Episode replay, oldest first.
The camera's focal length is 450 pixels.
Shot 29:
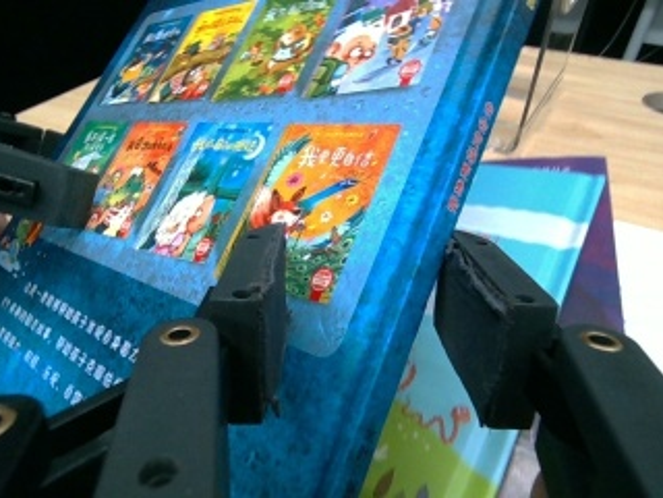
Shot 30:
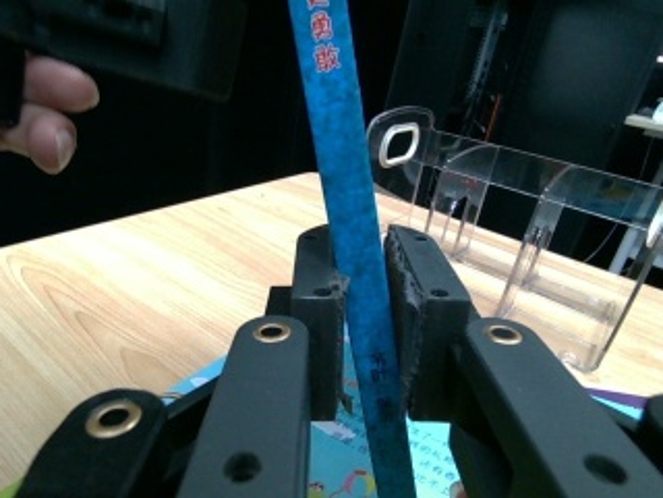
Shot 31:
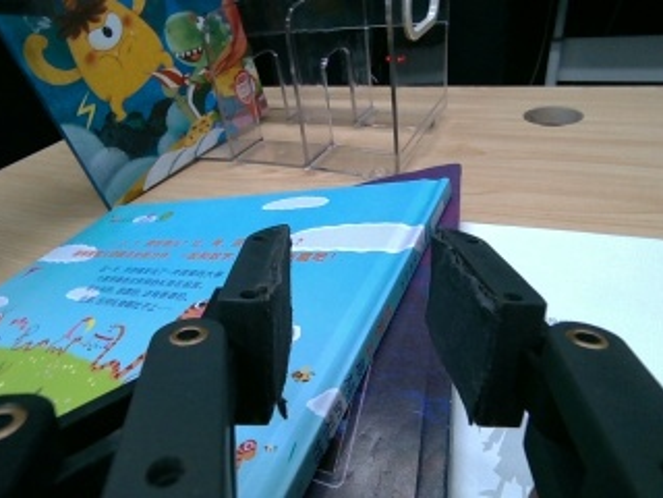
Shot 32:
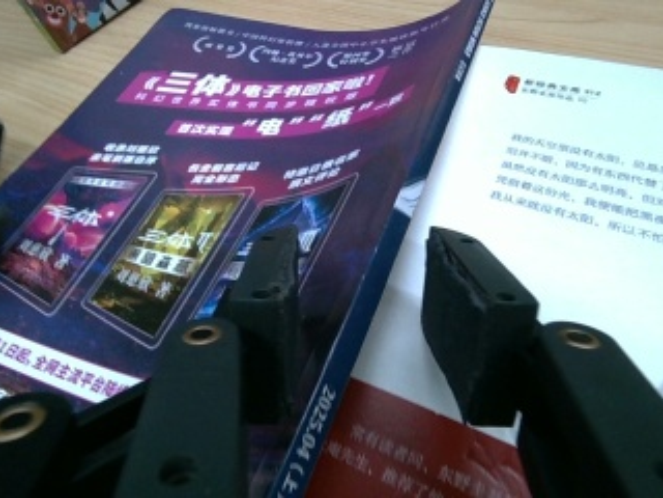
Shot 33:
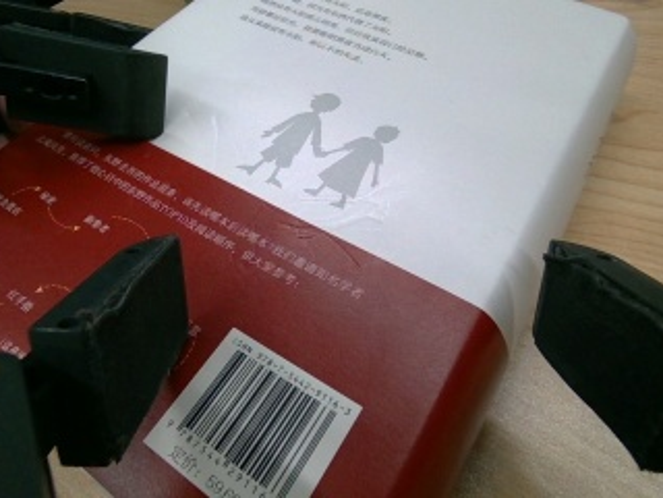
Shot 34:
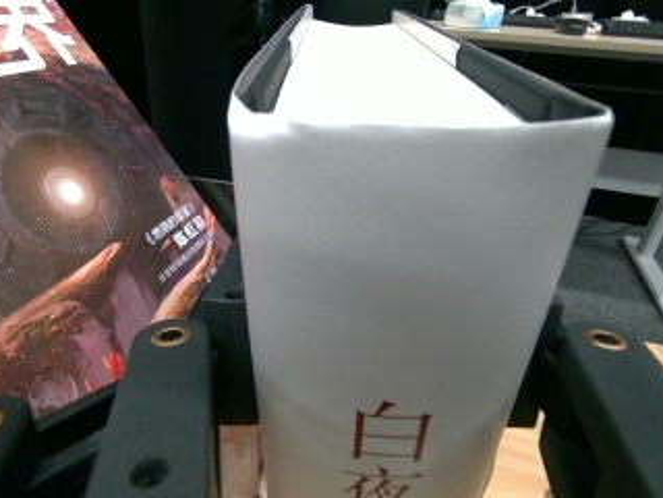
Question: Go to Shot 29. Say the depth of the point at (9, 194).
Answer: It's 16.0 centimetres away.

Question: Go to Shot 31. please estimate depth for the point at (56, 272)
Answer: Depth: 27.5 centimetres.

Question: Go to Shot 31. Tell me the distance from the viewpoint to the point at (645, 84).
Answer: Close to 158.3 centimetres.

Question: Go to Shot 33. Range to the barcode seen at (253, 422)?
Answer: It's about 9.3 centimetres away.

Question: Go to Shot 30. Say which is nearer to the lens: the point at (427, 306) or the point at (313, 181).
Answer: Closer: the point at (427, 306)

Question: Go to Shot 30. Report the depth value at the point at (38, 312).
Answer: It's about 32.4 centimetres away.

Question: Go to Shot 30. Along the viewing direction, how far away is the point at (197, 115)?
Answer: 130.2 centimetres or so.

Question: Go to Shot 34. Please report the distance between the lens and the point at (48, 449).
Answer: I'd estimate 6.3 centimetres.

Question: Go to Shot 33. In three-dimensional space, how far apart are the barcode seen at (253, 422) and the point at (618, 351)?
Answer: That's roughly 6.8 centimetres.

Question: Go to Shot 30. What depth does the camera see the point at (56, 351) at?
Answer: It's 29.1 centimetres away.

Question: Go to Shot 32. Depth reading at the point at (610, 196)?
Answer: Maybe 12.4 centimetres.

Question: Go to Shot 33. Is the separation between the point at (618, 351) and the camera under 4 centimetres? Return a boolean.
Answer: false

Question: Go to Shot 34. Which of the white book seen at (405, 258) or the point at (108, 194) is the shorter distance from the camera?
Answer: The white book seen at (405, 258) is closer.

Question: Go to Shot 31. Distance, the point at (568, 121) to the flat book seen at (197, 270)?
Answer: My estimate is 35.1 centimetres.

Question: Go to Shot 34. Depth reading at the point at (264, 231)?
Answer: The camera is 5.9 centimetres from the point at (264, 231).

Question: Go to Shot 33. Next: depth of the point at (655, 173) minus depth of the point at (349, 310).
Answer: 7.4 centimetres more distance.

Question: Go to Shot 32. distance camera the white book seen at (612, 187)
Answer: Looks like 12.6 centimetres.

